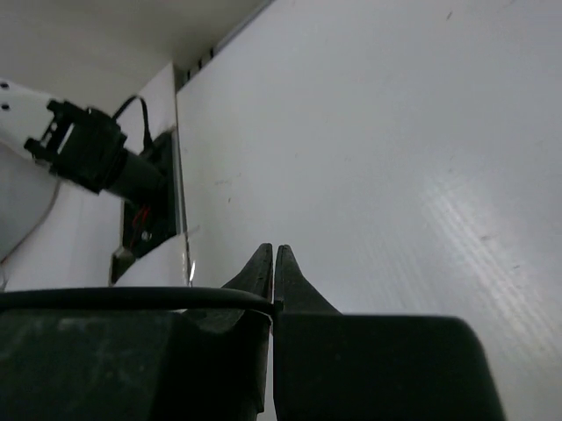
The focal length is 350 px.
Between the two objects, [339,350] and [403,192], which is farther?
[403,192]

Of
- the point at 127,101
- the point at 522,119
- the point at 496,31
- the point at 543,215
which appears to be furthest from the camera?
the point at 127,101

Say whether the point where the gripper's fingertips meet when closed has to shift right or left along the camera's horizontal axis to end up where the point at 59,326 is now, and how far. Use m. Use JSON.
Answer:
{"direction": "left", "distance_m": 0.016}

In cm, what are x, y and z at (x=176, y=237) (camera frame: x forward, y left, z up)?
(39.9, 13.1, -3.4)

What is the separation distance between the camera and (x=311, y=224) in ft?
0.978

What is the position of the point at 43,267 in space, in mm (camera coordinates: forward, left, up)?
(615, 443, -107)

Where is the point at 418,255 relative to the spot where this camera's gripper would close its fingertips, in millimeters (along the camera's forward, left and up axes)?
(84, -94, -13)

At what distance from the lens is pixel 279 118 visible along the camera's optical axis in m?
0.385

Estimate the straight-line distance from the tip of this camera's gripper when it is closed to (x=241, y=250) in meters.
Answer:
0.191

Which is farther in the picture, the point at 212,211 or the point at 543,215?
the point at 212,211

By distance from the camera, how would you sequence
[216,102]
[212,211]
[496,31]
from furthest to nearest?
[216,102]
[212,211]
[496,31]

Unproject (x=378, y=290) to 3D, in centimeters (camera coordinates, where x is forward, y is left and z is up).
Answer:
(24.0, -6.2, -5.8)

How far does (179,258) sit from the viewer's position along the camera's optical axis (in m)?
0.379

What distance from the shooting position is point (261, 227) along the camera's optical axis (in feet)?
1.091

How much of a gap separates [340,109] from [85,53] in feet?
1.679

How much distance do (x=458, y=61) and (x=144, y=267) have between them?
1.273 ft

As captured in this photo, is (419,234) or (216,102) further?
(216,102)

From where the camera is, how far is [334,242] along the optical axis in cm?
27.7

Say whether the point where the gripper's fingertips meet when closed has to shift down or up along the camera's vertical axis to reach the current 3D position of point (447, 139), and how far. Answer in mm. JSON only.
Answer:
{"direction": "up", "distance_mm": 71}

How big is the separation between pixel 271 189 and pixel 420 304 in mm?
181

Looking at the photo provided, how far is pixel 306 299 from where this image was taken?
0.087 m

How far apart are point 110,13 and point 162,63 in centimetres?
10.8

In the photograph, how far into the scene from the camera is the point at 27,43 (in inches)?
22.17

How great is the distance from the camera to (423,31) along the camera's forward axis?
1.028 feet

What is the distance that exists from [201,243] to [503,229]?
283 millimetres

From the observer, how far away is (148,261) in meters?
0.409

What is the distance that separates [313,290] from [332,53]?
34.6 cm
